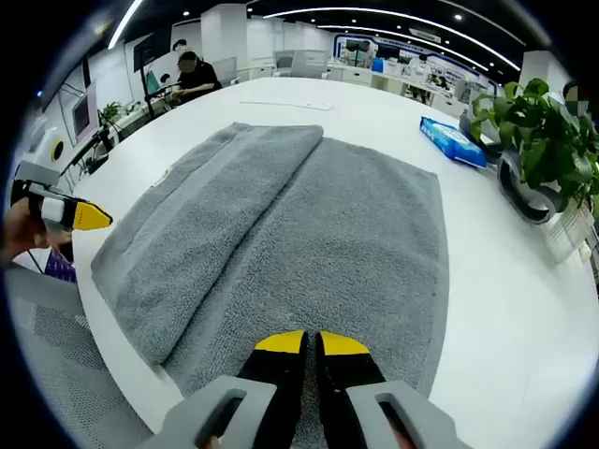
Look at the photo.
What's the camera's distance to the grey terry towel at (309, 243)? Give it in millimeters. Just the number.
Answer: 158
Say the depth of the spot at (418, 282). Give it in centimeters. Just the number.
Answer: 13.9
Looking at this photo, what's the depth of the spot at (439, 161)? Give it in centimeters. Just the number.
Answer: 27.6
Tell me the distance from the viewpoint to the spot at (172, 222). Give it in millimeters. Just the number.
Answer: 157
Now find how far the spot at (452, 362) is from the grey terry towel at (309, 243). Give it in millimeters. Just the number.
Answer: 159
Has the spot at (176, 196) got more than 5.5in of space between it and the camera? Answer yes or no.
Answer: yes
